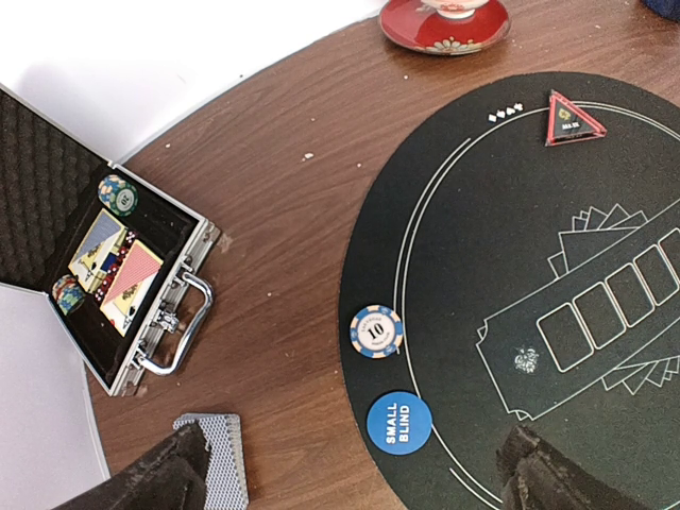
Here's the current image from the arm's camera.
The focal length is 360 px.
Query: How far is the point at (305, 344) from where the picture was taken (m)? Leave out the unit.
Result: 0.288
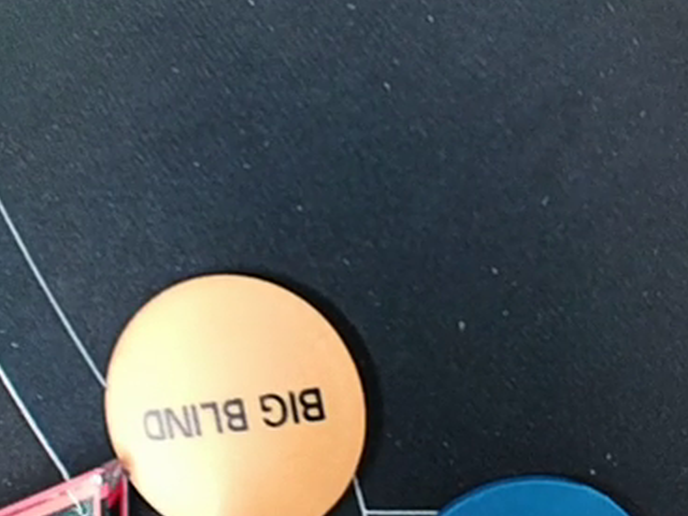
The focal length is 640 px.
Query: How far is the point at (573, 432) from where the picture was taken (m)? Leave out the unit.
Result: 0.105
